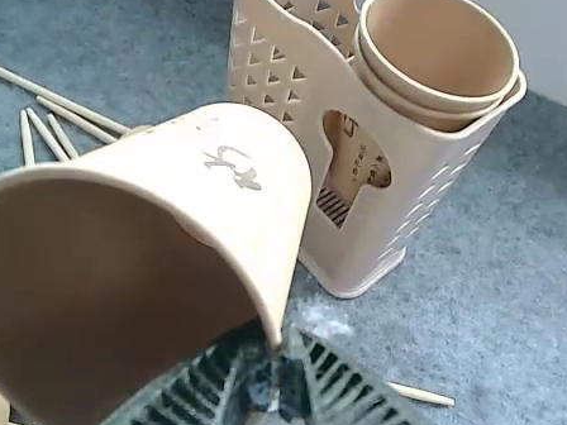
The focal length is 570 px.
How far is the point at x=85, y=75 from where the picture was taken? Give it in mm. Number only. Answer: 432
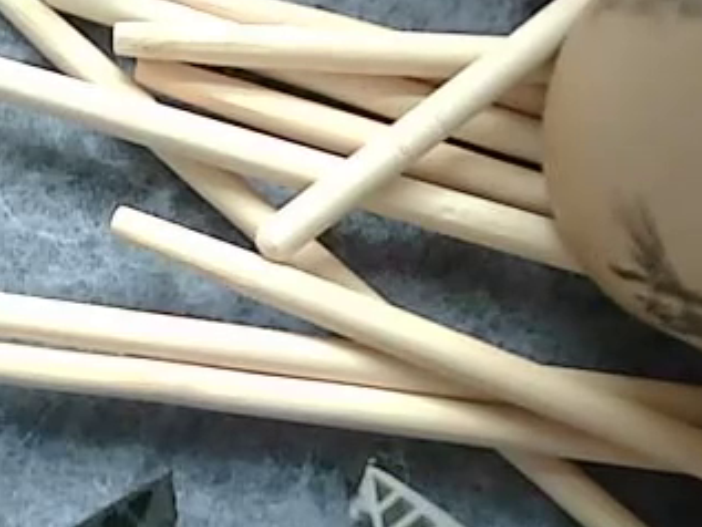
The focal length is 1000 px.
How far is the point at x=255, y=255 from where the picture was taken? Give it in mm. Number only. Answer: 129
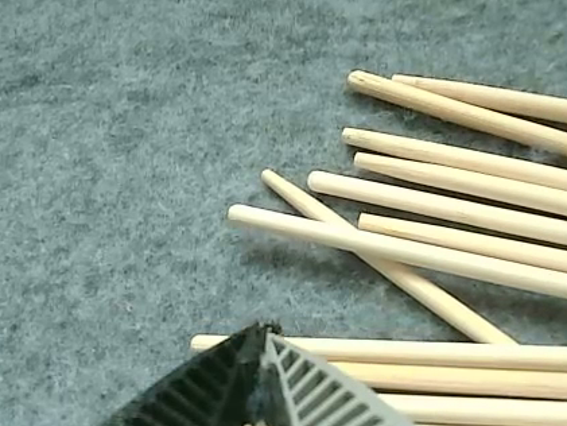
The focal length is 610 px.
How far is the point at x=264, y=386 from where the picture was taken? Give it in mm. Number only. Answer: 126
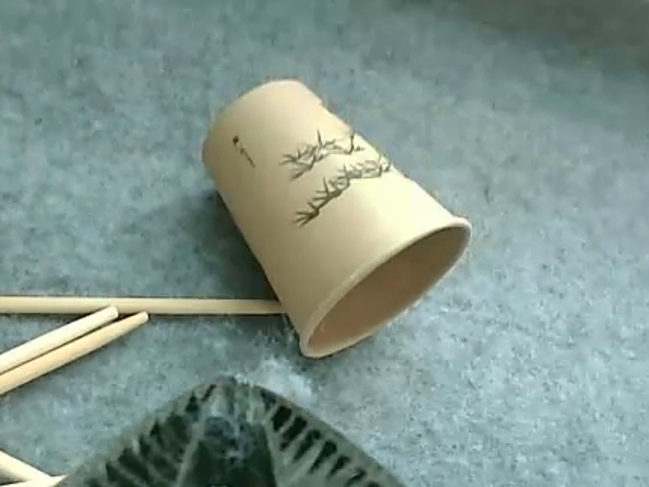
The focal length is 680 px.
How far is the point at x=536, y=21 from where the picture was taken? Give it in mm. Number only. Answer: 450
